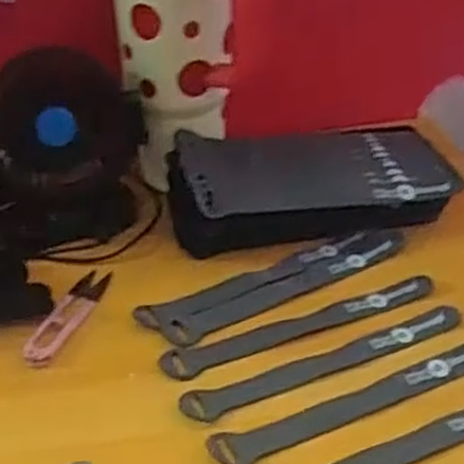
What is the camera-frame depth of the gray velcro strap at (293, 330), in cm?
53.0
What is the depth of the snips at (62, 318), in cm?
54.6
